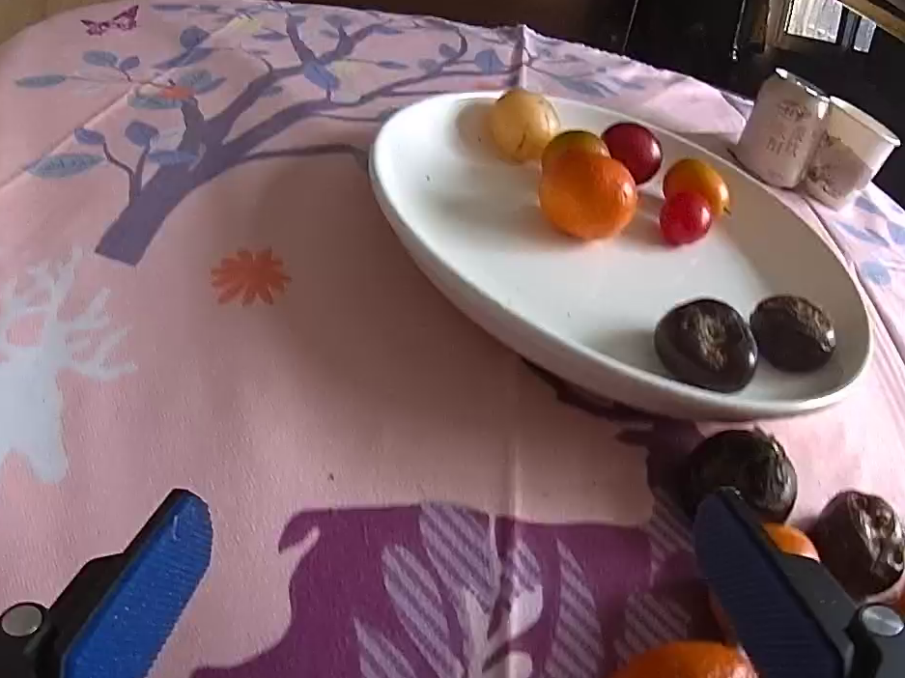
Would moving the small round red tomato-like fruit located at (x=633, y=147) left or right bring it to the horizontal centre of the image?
Left
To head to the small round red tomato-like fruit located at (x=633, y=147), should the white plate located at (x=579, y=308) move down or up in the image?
Up
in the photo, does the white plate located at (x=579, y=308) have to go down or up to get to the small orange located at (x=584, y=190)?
Up
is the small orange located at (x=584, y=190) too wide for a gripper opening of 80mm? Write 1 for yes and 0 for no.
0
